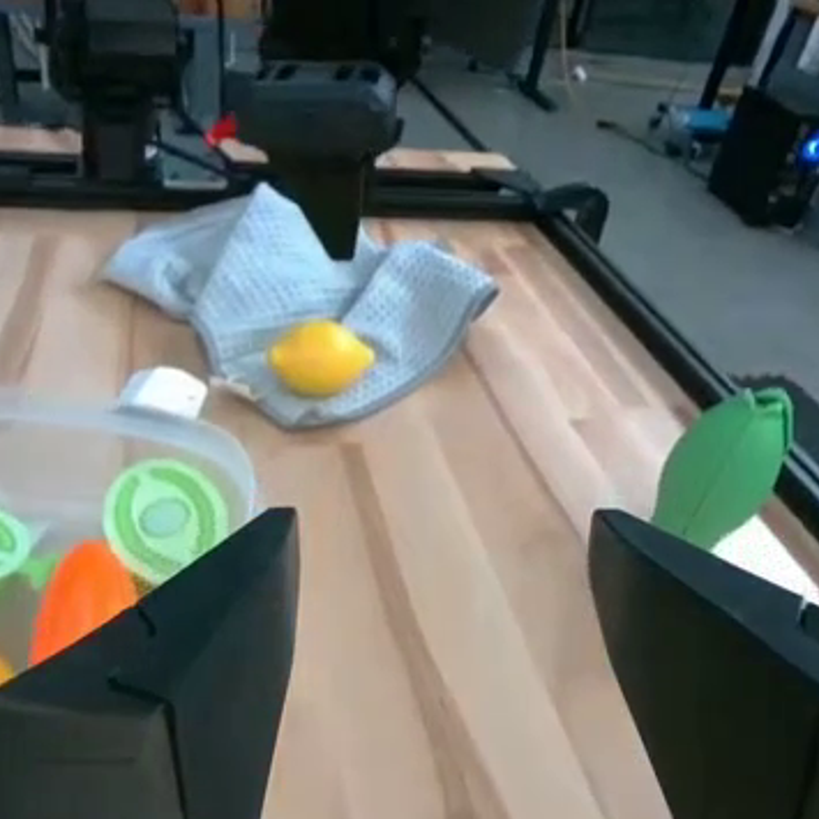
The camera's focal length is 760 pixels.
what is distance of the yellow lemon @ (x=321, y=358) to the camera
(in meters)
About 0.425 meters.
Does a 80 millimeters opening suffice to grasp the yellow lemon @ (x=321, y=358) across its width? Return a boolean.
True
